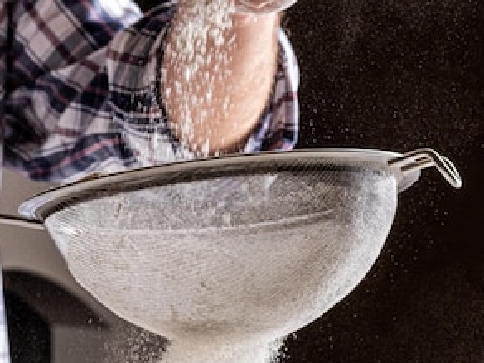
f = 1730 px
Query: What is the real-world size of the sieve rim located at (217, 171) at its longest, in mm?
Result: Approx. 208 mm.
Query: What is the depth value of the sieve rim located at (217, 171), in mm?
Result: Approx. 915 mm.
